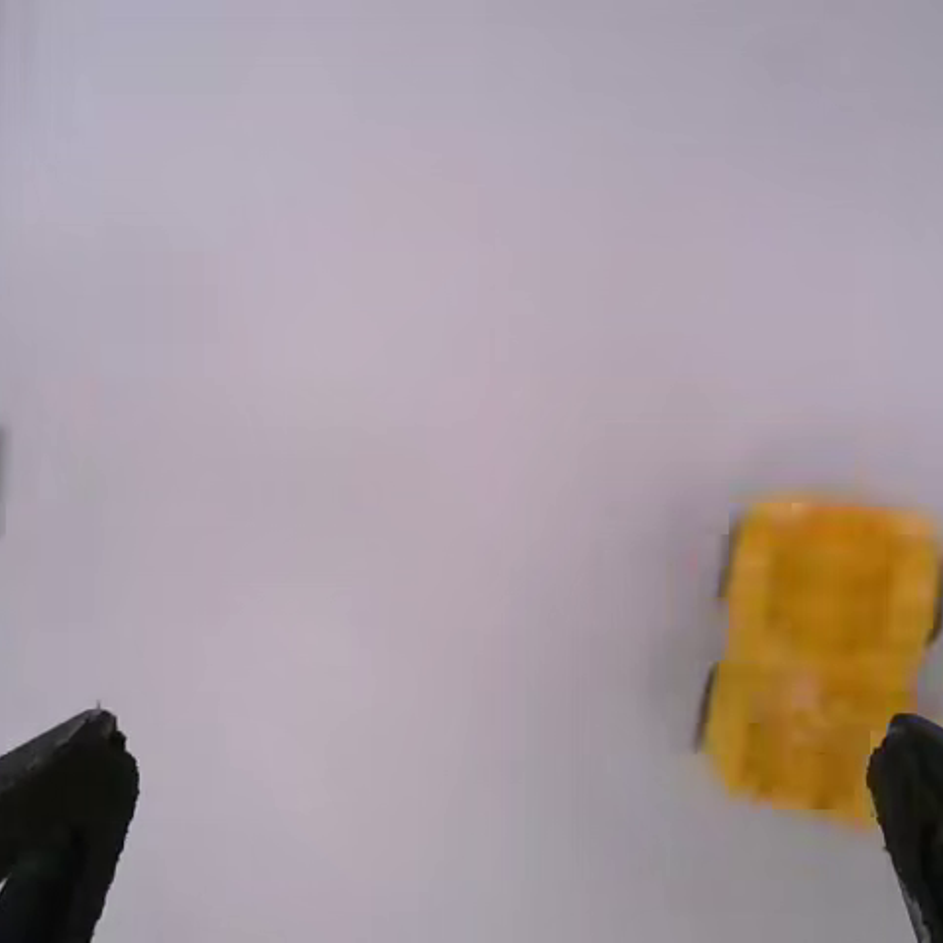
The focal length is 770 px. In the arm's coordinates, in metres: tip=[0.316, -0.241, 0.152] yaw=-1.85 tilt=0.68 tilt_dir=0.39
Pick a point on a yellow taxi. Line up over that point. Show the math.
Yellow taxi: at (824, 649)
Going straight down, the gripper lands at: (727, 619)
Offset right in the picture ~ 0.027 m
Offset up in the picture ~ -0.007 m
Picture right, in the arm's axes = (cos(yaw), sin(yaw)) = (cos(-1.85), sin(-1.85)) = (-0.276, -0.961)
Picture up, in the arm's axes = (-sin(yaw), cos(yaw)) = (0.961, -0.276)
Move = offset right * picture right + offset up * picture up = 0.027 * (-0.276, -0.961) + (-0.007) * (0.961, -0.276) = (-0.014, -0.024) m
Target = tip + move = (0.316, -0.241) + (-0.014, -0.024) = (0.302, -0.265) m
Distance to move = sqrt((-0.014)**2 + (-0.024)**2) = 0.028 m
Lined up already (within 0.02 m)? 0.028 >= 0.02, so no
